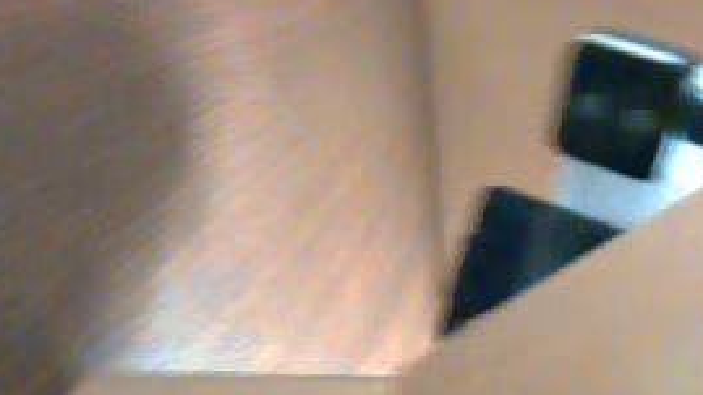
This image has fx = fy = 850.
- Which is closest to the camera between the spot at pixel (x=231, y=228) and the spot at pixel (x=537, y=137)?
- the spot at pixel (x=231, y=228)
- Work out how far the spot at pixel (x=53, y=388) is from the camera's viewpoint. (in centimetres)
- approx. 25.5 cm
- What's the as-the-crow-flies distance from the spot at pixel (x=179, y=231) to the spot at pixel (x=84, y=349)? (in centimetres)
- approx. 7.5 cm
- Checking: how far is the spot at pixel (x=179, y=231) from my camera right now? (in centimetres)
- approx. 33.5 cm
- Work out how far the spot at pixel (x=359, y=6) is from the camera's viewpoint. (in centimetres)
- approx. 60.0 cm
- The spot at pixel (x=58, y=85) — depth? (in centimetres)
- approx. 27.0 cm
